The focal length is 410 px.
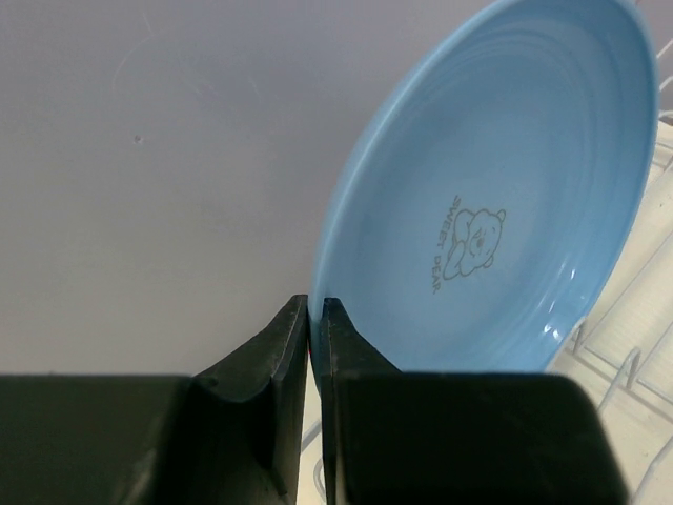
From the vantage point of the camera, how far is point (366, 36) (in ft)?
0.755

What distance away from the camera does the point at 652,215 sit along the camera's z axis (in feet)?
1.087

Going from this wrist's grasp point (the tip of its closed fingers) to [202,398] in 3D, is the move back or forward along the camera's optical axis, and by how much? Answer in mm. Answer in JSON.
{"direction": "back", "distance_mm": 108}

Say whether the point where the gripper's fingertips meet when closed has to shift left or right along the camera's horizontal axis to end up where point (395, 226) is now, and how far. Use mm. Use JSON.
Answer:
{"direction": "right", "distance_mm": 29}

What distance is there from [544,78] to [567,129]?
30mm

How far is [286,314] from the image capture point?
0.124 metres

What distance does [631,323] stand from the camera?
29.2 cm

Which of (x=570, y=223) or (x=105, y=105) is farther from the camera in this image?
(x=570, y=223)

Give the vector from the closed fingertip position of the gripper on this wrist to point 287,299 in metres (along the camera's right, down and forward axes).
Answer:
(-0.032, 0.017, 0.195)

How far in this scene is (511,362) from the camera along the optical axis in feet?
0.695

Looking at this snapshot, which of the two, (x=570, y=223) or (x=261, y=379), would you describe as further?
(x=570, y=223)

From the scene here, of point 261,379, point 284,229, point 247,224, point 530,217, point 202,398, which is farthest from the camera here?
point 284,229

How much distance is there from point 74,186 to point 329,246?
13.2cm

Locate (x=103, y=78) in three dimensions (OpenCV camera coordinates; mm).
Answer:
(-94, -75, 168)

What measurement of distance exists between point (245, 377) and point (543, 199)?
0.166 metres

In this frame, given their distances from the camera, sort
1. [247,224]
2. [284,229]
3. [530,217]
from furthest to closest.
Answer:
[284,229]
[247,224]
[530,217]

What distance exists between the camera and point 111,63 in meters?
0.167

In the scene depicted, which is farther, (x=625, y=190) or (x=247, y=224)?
(x=247, y=224)

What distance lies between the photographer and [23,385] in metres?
0.033

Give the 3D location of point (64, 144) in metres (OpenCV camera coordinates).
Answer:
(-0.115, -0.049, 0.175)

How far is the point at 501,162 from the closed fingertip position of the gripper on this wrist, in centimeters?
9.4

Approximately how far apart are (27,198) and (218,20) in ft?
0.377

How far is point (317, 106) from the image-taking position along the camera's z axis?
0.241m

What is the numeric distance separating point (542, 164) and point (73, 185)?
8.29 inches

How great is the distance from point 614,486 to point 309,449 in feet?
0.992

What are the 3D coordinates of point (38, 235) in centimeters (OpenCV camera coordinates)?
(-13.9, -1.1, 19.2)

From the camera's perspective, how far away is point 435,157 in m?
0.149
